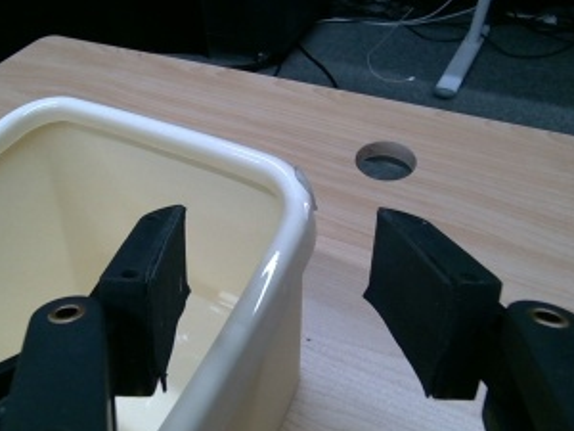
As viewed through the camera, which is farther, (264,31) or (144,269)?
(264,31)

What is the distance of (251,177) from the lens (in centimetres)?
15.6

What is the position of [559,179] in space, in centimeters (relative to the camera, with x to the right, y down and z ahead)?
(20.8, -2.8, 34.0)

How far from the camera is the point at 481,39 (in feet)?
5.365

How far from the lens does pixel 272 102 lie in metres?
0.433

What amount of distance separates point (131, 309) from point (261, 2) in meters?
1.652

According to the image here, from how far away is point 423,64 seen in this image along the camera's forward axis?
1610mm

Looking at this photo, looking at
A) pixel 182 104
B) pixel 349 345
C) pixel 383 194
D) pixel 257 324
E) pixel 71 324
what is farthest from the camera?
pixel 182 104

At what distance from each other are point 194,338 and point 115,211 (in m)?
0.096

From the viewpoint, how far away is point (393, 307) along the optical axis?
0.307 ft

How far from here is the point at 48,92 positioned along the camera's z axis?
48.2cm

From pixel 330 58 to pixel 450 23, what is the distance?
540mm

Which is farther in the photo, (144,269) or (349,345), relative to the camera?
(349,345)

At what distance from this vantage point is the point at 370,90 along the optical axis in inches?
60.11

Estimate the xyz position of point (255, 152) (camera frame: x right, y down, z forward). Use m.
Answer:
(-0.012, -0.023, 0.154)

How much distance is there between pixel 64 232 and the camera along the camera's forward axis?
0.736ft

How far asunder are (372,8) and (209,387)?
2.115 metres

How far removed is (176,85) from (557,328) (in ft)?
1.533

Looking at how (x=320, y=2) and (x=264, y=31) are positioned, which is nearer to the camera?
(x=264, y=31)

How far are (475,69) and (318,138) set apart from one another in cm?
141.0

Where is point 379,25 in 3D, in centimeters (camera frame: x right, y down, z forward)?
(39.8, -82.1, 183.3)

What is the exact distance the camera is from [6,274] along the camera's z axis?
0.203 metres

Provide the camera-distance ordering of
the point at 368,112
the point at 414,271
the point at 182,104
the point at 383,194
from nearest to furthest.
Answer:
the point at 414,271
the point at 383,194
the point at 368,112
the point at 182,104
